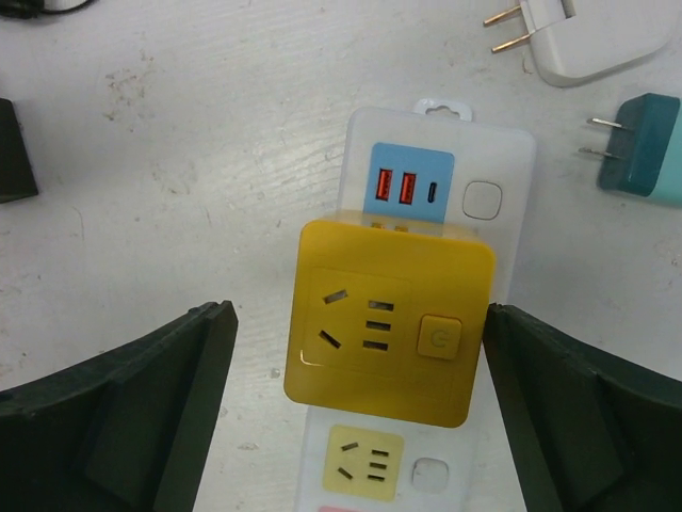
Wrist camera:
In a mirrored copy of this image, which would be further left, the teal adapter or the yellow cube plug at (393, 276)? the teal adapter
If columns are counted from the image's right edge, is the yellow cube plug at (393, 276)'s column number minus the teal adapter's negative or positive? positive
